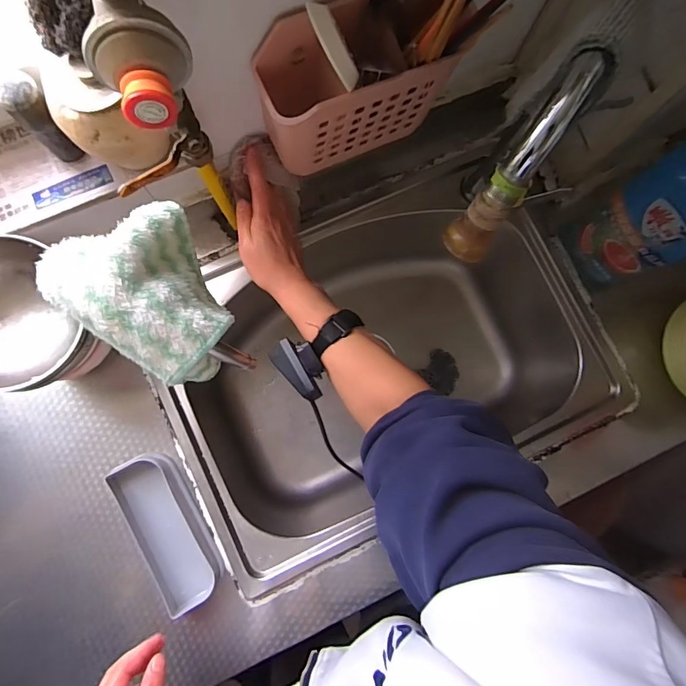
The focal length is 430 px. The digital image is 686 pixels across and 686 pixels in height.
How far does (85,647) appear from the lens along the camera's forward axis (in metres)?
0.50

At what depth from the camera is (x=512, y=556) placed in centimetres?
23.9

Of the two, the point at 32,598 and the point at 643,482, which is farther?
the point at 643,482

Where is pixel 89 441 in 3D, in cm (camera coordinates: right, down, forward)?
(-32.0, 12.5, 53.2)

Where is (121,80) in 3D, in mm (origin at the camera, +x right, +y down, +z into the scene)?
(-133, -158, 257)

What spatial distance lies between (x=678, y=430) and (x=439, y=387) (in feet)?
1.10

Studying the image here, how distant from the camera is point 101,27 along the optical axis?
0.24 meters

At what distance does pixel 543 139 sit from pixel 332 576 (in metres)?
0.52

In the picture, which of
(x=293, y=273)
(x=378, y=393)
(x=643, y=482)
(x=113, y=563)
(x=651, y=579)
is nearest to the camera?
(x=378, y=393)

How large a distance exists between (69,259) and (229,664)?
516mm

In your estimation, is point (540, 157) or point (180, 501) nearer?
point (540, 157)

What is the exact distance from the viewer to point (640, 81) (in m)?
0.43

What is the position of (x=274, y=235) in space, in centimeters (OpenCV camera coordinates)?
(-7.6, -11.9, 47.6)

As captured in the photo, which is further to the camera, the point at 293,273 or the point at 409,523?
the point at 293,273

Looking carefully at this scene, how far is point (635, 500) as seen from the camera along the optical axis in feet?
3.23

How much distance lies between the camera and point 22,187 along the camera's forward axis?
453 mm

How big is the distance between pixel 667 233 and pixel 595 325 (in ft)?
0.53

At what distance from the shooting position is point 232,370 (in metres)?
0.70

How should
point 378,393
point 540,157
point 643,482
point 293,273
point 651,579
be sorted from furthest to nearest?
point 643,482 → point 651,579 → point 293,273 → point 378,393 → point 540,157

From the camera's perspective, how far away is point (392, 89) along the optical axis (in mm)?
382

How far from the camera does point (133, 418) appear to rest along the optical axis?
53.9 cm

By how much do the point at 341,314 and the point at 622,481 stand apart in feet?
3.04

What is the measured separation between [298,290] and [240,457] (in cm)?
33.5
